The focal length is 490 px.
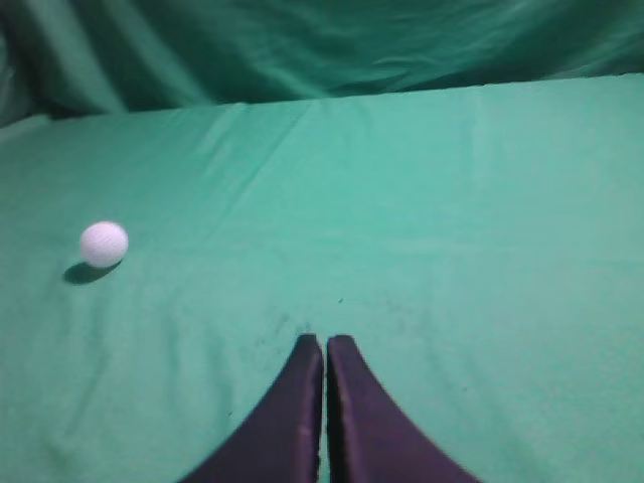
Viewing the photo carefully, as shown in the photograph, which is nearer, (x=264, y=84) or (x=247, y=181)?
(x=247, y=181)

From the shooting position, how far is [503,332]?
317 mm

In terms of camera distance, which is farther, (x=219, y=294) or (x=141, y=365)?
(x=219, y=294)

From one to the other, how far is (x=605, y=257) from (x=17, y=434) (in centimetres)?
41.8

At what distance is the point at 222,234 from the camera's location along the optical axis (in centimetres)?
47.8

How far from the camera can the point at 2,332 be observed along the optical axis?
418mm

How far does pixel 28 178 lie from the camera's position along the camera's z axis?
698mm

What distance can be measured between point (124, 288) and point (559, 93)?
0.516 metres

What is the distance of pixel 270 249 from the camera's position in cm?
44.3

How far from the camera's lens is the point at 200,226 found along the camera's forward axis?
1.635ft

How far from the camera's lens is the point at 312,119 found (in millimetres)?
676

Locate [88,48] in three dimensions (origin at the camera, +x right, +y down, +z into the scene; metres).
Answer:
(-0.389, -0.288, 0.821)

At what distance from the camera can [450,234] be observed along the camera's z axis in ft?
1.344

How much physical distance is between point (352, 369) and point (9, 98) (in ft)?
3.242

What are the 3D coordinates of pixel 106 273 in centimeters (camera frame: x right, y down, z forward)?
(-20.3, 4.6, 46.2)

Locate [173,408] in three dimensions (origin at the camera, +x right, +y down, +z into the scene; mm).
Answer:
(-97, 118, 319)

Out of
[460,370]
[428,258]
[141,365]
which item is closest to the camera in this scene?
[460,370]

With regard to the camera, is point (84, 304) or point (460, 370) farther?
point (84, 304)

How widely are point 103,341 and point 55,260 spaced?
16.1 cm

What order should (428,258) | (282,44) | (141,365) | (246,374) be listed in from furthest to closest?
(282,44)
(428,258)
(141,365)
(246,374)

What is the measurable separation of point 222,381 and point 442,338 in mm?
147

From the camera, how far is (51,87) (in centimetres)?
86.3

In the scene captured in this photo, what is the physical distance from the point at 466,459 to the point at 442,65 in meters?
0.543
